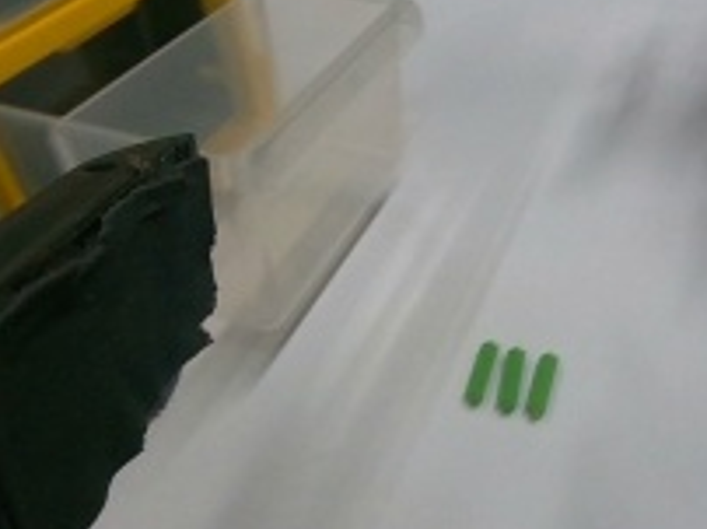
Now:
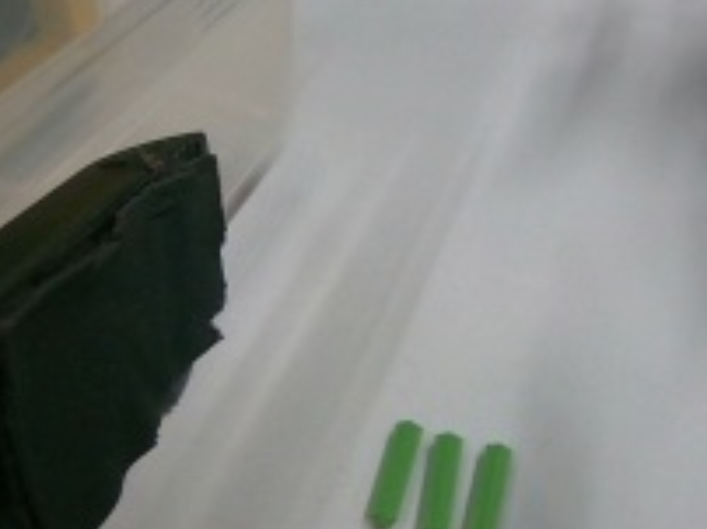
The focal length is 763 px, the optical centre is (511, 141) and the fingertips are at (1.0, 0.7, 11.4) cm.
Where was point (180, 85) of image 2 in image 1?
[329, 141]
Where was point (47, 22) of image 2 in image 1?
[240, 106]
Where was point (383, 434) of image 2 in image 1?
[473, 351]
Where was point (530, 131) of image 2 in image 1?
[577, 157]
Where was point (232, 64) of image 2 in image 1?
[363, 121]
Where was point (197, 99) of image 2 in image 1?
[340, 149]
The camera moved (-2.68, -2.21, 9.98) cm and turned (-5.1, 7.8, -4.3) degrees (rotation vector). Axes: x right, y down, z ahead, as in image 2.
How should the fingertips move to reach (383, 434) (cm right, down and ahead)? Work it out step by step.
In image 1: (473, 351)
Lens distortion: small
Corrected for the turn = (473, 351) rotated by (5.1, -7.8, 4.3) degrees = (356, 275)
Parallax in y = 275 - 434 = -159 px
Pixels from centre = 275 - 141 = 134 px
Depth = (focal length · move down - pixels from centre · move ahead) / parallax = (763 · (-2.21) - 134 · 9.98) / (-159) = (-1686.23 - 1337.32) / (-159) = -3023.55 / (-159) = 19.0 cm
Right of the camera = (x - centre x) · depth / focal length = (383 - 511) · 19.0 / 763 = -3.2 cm
Down from the camera = (y - centre y) · depth / focal length = (434 - 141) · 19.0 / 763 = 7.3 cm
From the fingertips = (right, down, depth) - fingertips = (-3.2, 7.3, 19.0) - (1.0, 0.7, 11.4) = (-4.2, 6.6, 7.6) cm
Between the fingers? no
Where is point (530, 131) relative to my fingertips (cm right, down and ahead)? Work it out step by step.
In image 1: (577, 157)
Lens distortion: small
Corrected for the turn = (577, 157) rotated by (5.1, -7.8, 4.3) degrees = (474, 90)
Parallax in x = 474 - 530 = -56 px
Pixels from centre = 474 - 511 = -37 px
Depth = (focal length · move right - pixels from centre · move ahead) / parallax = (763 · (-2.68) - (-37) · 9.98) / (-56) = (-2044.84 - (-369.26)) / (-56) = -1675.58 / (-56) = 29.9 cm
Right of the camera = (x - centre x) · depth / focal length = (530 - 511) · 29.9 / 763 = 0.7 cm
Down from the camera = (y - centre y) · depth / focal length = (131 - 141) · 29.9 / 763 = -0.4 cm
From the fingertips = (right, down, depth) - fingertips = (0.7, -0.4, 29.9) - (1.0, 0.7, 11.4) = (-0.3, -1.1, 18.5) cm
Between the fingers? no
